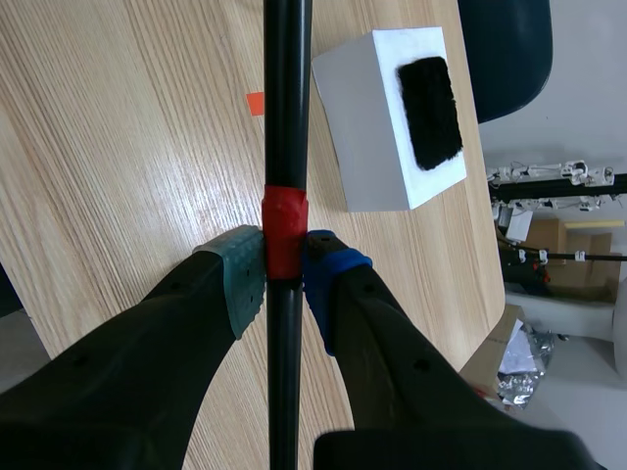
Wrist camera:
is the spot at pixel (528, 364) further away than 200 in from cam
No
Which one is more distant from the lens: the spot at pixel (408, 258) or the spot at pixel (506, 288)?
spot at pixel (506, 288)
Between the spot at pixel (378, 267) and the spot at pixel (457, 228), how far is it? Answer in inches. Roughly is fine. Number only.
7
